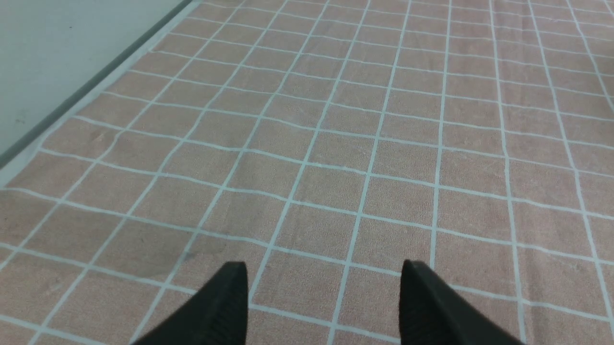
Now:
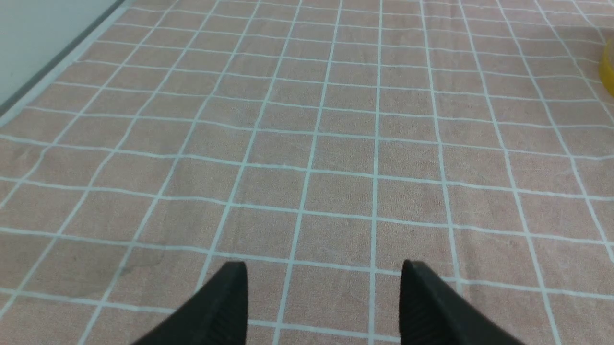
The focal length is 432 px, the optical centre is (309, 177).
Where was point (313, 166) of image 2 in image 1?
[374, 170]
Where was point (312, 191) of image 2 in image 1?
[371, 196]
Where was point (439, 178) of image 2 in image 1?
[504, 193]
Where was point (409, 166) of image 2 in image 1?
[472, 179]
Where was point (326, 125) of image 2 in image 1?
[388, 130]
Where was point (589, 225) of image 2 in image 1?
out of view
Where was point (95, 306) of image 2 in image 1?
[159, 288]
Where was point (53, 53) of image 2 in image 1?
[128, 43]
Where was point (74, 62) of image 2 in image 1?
[148, 52]
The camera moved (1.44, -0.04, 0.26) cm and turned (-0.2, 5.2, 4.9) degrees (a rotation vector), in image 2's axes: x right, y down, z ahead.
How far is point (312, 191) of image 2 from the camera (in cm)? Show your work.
In image 1: (371, 196)
Lens distortion: small
Corrected for the turn = (371, 196) rotated by (0.2, -5.2, -4.9) degrees = (333, 191)
Shift in x = 333 - 312 = 21 px
Pixels from centre = 333 - 309 = 24 px
Depth = (focal length * move right - pixels from centre * move ahead) / shift = (432 * 1.44 - 24 * 0.26) / 21 = (622.08 - 6.24) / 21 = 615.84 / 21 = 29.3 cm
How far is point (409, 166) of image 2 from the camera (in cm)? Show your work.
In image 1: (472, 179)
Lens distortion: small
Corrected for the turn = (472, 179) rotated by (0.2, -5.2, -4.9) degrees = (428, 166)
Shift in x = 428 - 409 = 19 px
Pixels from centre = 428 - 309 = 119 px
Depth = (focal length * move right - pixels from centre * move ahead) / shift = (432 * 1.44 - 119 * 0.26) / 19 = (622.08 - 30.94) / 19 = 591.14 / 19 = 31.1 cm
